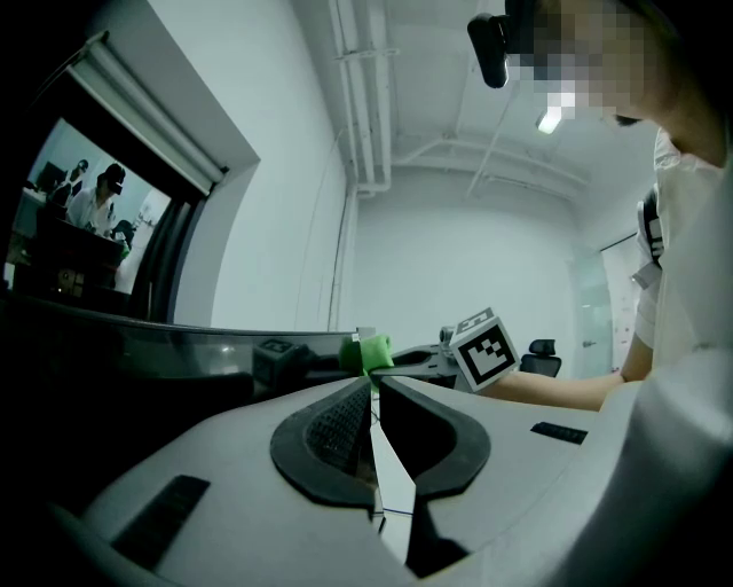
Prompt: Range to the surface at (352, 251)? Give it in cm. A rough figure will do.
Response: Approx. 180cm.

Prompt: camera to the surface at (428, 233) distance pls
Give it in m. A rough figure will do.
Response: Approx. 1.96m.

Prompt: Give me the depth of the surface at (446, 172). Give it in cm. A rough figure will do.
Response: Approx. 217cm.

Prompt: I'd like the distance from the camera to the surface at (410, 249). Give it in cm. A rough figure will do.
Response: Approx. 192cm.

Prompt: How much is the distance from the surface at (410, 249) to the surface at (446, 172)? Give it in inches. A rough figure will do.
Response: Approx. 58in.

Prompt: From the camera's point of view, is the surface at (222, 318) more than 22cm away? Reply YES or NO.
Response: YES.

